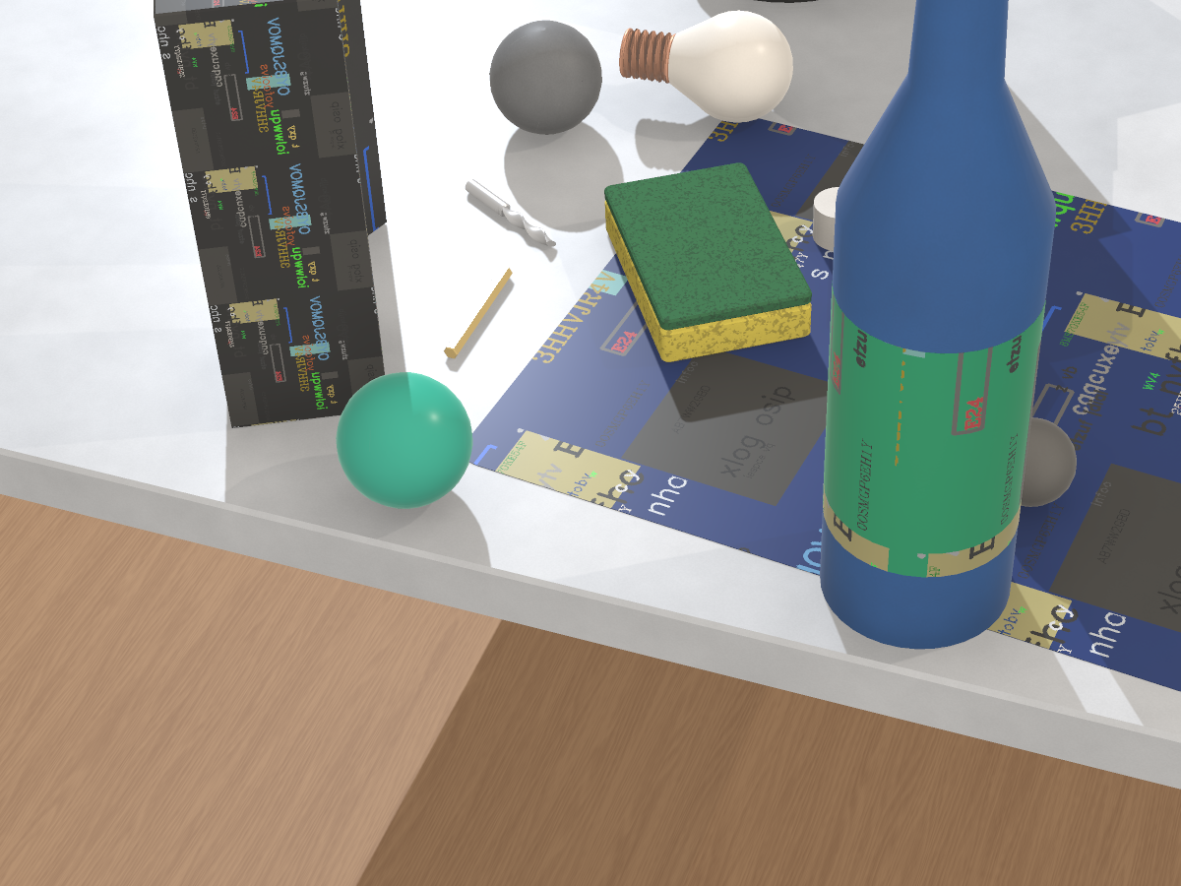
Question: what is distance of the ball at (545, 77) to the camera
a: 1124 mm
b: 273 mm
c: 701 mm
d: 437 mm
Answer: a

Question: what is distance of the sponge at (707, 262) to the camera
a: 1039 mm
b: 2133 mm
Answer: a

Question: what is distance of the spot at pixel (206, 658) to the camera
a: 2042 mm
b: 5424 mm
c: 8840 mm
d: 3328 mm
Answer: a

